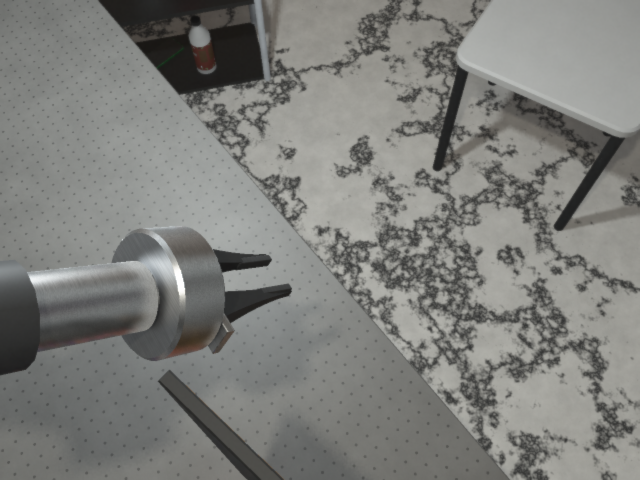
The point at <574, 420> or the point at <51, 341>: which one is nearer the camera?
Going with the point at <51, 341>.
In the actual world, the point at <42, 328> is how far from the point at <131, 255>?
roughly 8.2 cm
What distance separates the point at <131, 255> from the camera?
Approximately 39.0 cm.
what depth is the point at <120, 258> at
Depth: 39.8 cm.
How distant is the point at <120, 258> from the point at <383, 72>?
Just about 177.8 cm.
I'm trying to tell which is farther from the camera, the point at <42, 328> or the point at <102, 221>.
The farther one is the point at <102, 221>.
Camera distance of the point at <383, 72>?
Close to 205.6 cm.
